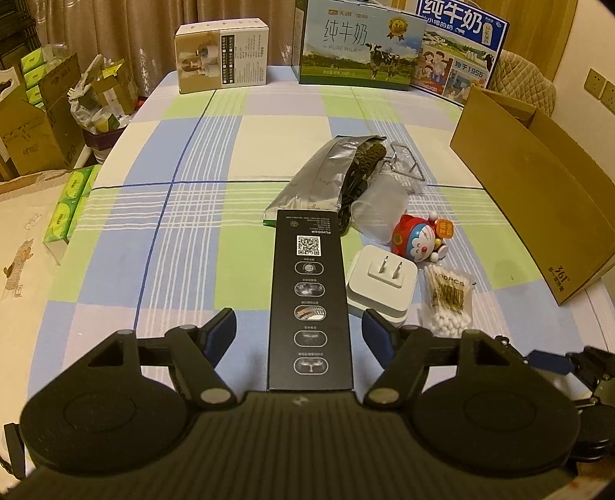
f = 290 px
- What's the distance to the surface at (437,230) from the camera position? A rough figure will do.
- The depth is 265 millimeters.
- Tell me the distance from the viewpoint to the surface at (456,404). A rough figure will do.
- It's roughly 52 millimeters from the lens.
- For the black box near (310,296) and the surface at (117,271), which is farther from the camera?
- The surface at (117,271) sits farther back.
- the surface at (243,120) further from lens than the surface at (200,382)
- yes
- Would the surface at (473,244) be more than 600 millimeters from the camera in this shot?
- no
- Depth estimate for the surface at (264,154), please. A rough figure will do.
- 375 millimeters or so.
- If I drew a straight line from the black box near (310,296) to the surface at (437,230), how long would it be? A rough figure will do.
- approx 172 millimeters
- Taking depth into account, what's the distance between the surface at (456,404) and the surface at (264,154)? A rough figure will do.
- Roughly 371 millimeters.
